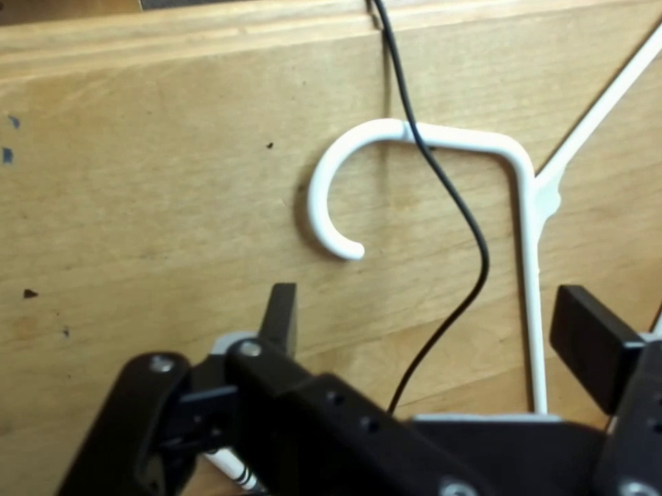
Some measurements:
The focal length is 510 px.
How far from the camera would you say the wooden table at [159, 206] is in centimeters? Round it. Answer: 19 cm
Does the point at [406, 391] appear deeper in the image than the point at [69, 297]? Answer: yes
Let me check the distance from the point at [406, 391] to the desk at [125, 206]. I need it in centimeters. Round it. Answer: 16 cm
Depth reading at the point at [57, 179] in centimeters? Round it. Answer: 17 cm
